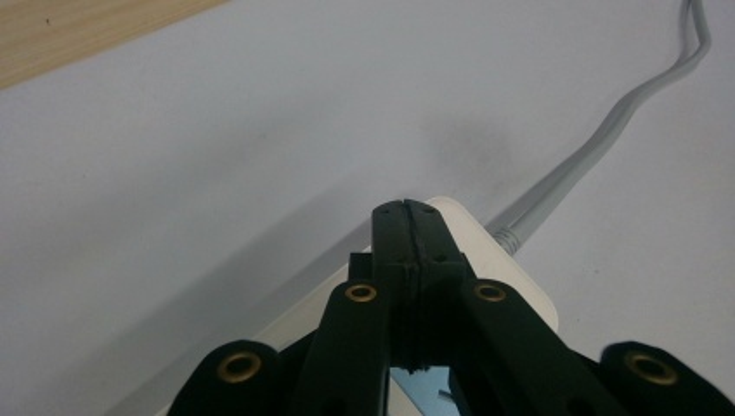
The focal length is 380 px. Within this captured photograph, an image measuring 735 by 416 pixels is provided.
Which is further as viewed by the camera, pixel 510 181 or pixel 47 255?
pixel 510 181

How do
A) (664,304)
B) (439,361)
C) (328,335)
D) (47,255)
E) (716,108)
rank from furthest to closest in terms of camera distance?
(716,108)
(664,304)
(47,255)
(439,361)
(328,335)

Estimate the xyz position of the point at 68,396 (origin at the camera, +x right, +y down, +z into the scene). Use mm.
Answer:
(-100, 63, 125)

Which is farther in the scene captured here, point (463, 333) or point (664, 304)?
point (664, 304)

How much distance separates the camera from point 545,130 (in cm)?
22.5

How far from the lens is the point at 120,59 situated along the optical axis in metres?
0.182

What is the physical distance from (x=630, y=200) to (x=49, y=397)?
0.925ft

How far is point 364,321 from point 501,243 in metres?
0.137

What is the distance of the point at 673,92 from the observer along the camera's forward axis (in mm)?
269

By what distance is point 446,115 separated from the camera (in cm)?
21.2

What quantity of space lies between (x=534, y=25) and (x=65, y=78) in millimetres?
284

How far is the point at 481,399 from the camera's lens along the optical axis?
6.4 centimetres

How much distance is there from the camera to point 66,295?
137 mm

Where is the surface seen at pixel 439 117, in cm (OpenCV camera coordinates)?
(4.0, -5.1, 21.1)

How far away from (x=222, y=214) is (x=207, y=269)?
2.5 centimetres

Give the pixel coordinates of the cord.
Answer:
[605,137]

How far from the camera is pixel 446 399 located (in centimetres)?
11.6

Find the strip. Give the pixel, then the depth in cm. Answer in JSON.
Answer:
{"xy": [494, 252], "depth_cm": 14.7}

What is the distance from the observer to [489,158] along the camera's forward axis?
20.6cm
